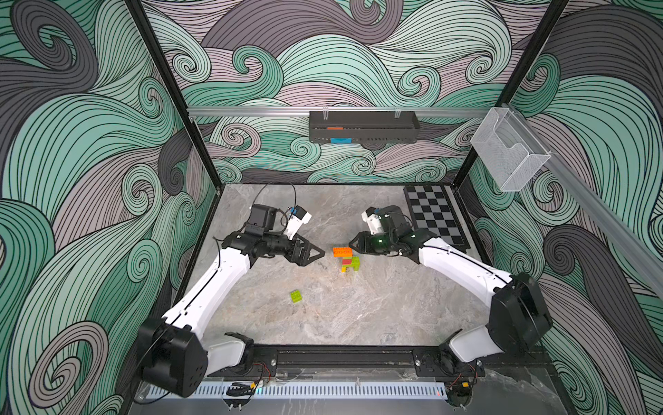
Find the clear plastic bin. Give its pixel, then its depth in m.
(507, 149), 0.806 m
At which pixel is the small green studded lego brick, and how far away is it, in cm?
(296, 296), 87.1 cm
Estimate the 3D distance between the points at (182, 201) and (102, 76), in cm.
46.6
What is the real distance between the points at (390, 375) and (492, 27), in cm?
109.0
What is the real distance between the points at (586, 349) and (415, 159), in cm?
83.0
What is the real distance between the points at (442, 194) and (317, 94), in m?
0.694
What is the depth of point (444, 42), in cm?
80.8
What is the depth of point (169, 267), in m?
0.895
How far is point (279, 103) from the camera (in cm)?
95.9
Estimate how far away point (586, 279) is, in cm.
65.9
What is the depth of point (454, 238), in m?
0.989
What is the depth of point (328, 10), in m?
0.743
